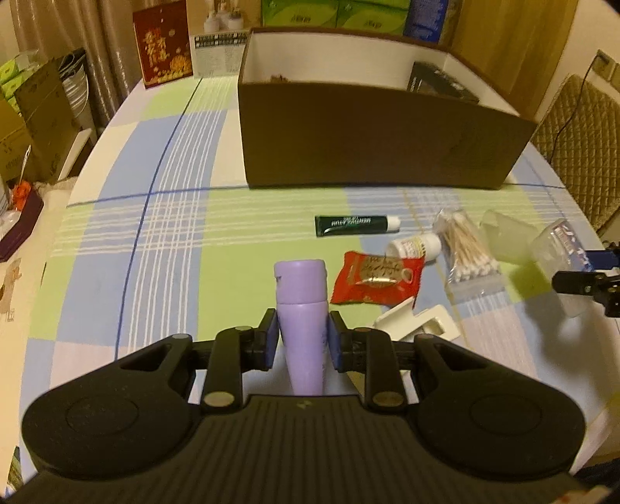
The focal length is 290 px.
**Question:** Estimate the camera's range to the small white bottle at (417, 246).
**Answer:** 23.0cm

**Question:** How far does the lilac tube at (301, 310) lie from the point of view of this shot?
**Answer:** 12.9cm

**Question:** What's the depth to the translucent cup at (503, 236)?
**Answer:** 25.0cm

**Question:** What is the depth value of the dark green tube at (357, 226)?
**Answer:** 26.1cm

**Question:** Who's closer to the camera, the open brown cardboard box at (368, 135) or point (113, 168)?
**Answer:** the open brown cardboard box at (368, 135)

